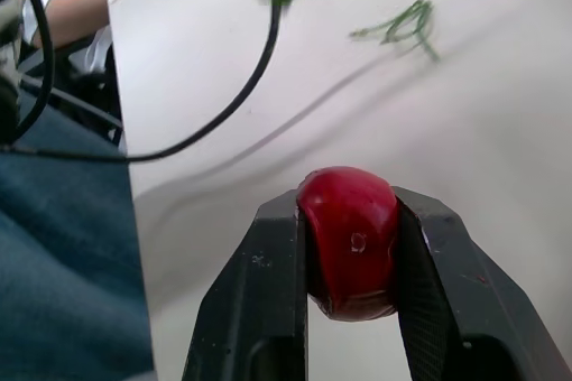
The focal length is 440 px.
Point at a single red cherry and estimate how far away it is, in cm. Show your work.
Position in the image: (350, 254)
Edge pixels: (348, 167), (348, 321)
Span in the image = 321 - 167 = 154 px
True span ≈ 2.9 cm
Depth = focal length · true span / span in the image = 440 · 2.9 / 154 = 8.3 cm
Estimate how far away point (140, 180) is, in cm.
31.2
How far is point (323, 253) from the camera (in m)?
0.078
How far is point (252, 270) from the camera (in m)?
0.065
